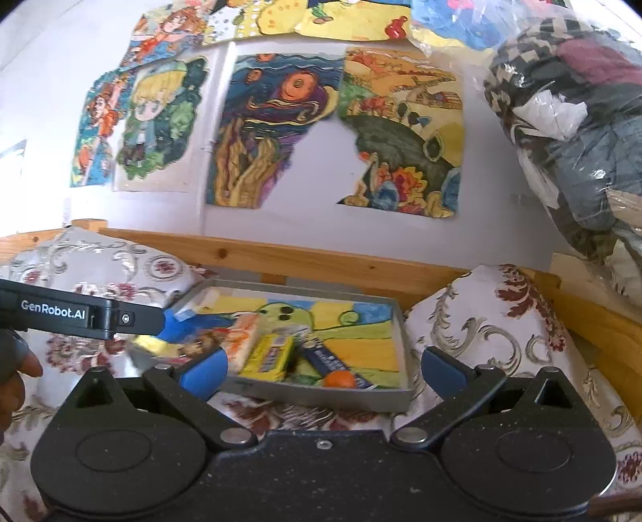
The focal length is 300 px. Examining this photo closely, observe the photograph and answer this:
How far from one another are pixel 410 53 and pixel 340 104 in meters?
0.21

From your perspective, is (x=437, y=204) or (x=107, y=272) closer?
(x=107, y=272)

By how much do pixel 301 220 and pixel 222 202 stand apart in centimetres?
18.0

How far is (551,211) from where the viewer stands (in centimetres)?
36.7

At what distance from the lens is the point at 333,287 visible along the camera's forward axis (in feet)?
1.77

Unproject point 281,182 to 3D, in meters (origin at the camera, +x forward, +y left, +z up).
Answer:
(0.586, 0.087, 0.192)

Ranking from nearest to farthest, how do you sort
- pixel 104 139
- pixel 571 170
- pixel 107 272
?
pixel 571 170, pixel 107 272, pixel 104 139

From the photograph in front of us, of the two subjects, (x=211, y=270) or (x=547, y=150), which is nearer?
(x=547, y=150)

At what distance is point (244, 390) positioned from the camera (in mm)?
311

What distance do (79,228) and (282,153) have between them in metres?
0.46

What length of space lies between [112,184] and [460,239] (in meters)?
0.87

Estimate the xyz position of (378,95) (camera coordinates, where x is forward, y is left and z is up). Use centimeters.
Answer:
(52.6, -11.0, 37.0)

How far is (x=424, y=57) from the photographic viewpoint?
497 mm

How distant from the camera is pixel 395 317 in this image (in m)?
0.49

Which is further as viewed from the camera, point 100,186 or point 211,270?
point 100,186

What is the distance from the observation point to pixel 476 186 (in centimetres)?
53.7

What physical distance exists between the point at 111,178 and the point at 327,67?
61.7 cm

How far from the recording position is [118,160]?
0.62 metres

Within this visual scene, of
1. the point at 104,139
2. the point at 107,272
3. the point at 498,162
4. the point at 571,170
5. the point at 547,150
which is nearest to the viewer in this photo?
the point at 571,170

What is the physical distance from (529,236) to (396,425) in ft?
1.66

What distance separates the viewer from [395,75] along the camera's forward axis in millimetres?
514

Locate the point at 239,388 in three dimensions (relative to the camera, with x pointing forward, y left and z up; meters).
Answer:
(0.311, 0.095, -0.125)

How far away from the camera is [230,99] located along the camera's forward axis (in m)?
0.56
